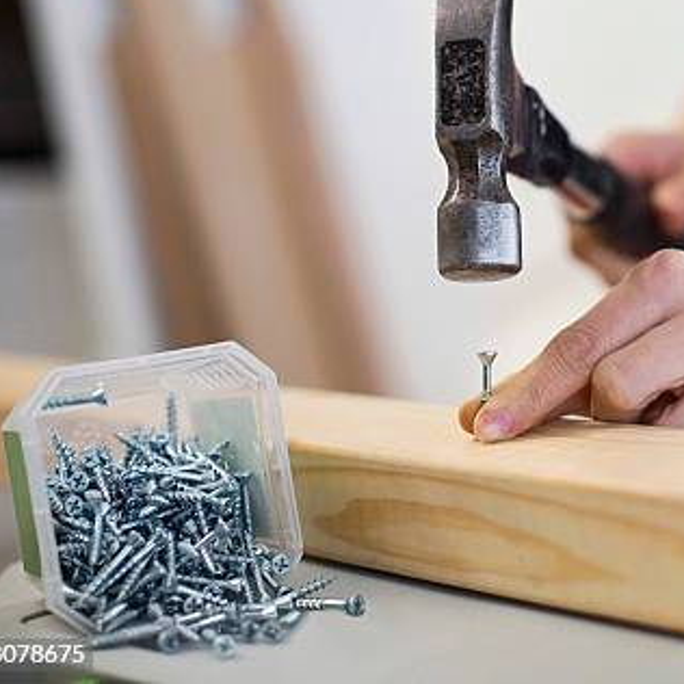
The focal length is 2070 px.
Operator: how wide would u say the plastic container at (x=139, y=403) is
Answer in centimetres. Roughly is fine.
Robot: 9 centimetres
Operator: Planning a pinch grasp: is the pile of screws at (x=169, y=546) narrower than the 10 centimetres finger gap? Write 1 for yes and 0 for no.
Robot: 1
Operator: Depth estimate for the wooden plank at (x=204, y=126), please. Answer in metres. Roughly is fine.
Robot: 1.87 metres
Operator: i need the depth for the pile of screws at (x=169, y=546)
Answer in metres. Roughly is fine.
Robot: 0.69 metres
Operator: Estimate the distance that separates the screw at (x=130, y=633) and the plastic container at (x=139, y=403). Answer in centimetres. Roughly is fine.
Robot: 10 centimetres
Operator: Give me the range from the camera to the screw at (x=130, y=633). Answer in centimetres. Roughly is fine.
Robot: 67 centimetres
